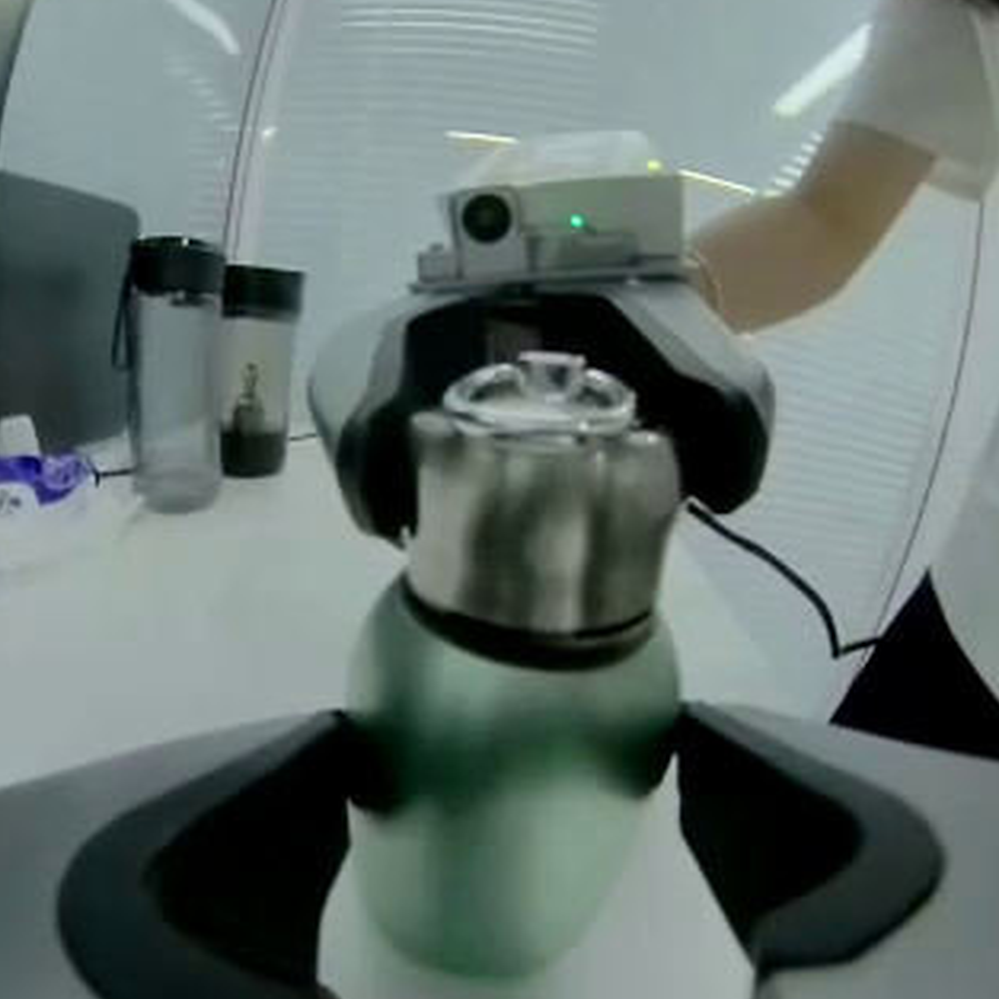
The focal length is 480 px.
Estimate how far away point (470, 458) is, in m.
0.074
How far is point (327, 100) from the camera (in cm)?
56.3
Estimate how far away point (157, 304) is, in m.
0.277
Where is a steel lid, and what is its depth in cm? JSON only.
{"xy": [547, 512], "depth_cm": 7.4}
